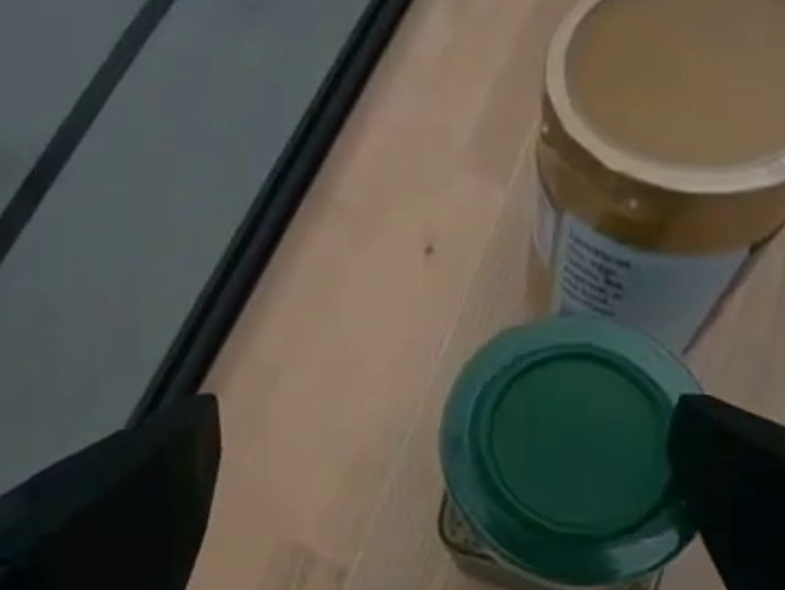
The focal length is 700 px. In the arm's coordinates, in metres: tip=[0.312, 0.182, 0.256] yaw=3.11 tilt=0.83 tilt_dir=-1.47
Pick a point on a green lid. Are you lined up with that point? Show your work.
Green lid: at (660, 430)
Spot straight below the gripper: (457, 442)
Error right in the image ~ 0.032 m
Error up in the image ~ 0.000 m
Image right, in the arm's axes = (cos(yaw), sin(yaw)) = (cos(3.11), sin(3.11)) = (-1.000, 0.032)
Image up, in the arm's axes = (-sin(yaw), cos(yaw)) = (-0.032, -1.000)
Move = error right * image right + error up * image up = 0.032 * (-1.000, 0.032) + 0.000 * (-0.032, -1.000) = (-0.032, 0.001) m
Target = tip + move = (0.312, 0.182) + (-0.032, 0.001) = (0.280, 0.183) m
Length of the move = sqrt((-0.032)**2 + 0.001**2) = 0.032 m
Lined up (within 0.02 m)? 0.032 >= 0.02, so no
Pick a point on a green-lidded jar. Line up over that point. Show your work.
Green-lidded jar: at (571, 450)
Spot straight below the gripper: (457, 442)
Error right in the image ~ 0.018 m
Error up in the image ~ -0.002 m
Image right, in the arm's axes = (cos(yaw), sin(yaw)) = (cos(3.11), sin(3.11)) = (-1.000, 0.032)
Image up, in the arm's axes = (-sin(yaw), cos(yaw)) = (-0.032, -1.000)
Move = error right * image right + error up * image up = 0.018 * (-1.000, 0.032) + (-0.002) * (-0.032, -1.000) = (-0.018, 0.003) m
Target = tip + move = (0.312, 0.182) + (-0.018, 0.003) = (0.294, 0.185) m
Length of the move = sqrt((-0.018)**2 + 0.003**2) = 0.018 m
Lined up before moving (within 0.02 m)? 0.018 < 0.02, so yes
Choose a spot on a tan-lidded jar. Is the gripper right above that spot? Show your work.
Tan-lidded jar: at (699, 116)
Spot straight below the gripper: (457, 442)
Error right in the image ~ 0.049 m
Error up in the image ~ 0.059 m
Image right, in the arm's axes = (cos(yaw), sin(yaw)) = (cos(3.11), sin(3.11)) = (-1.000, 0.032)
Image up, in the arm's axes = (-sin(yaw), cos(yaw)) = (-0.032, -1.000)
Move = error right * image right + error up * image up = 0.049 * (-1.000, 0.032) + 0.059 * (-0.032, -1.000) = (-0.051, -0.057) m
Target = tip + move = (0.312, 0.182) + (-0.051, -0.057) = (0.261, 0.125) m
Length of the move = sqrt((-0.051)**2 + (-0.057)**2) = 0.076 m
Lined up (within 0.02 m)? 0.076 >= 0.02, so no
